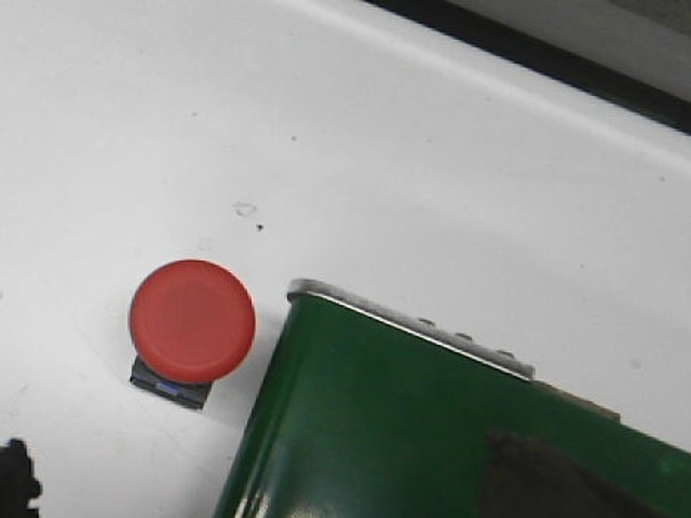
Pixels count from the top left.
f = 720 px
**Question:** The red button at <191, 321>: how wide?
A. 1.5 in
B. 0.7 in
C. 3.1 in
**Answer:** A

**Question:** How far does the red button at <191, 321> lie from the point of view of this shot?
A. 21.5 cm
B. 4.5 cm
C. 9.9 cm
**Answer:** A

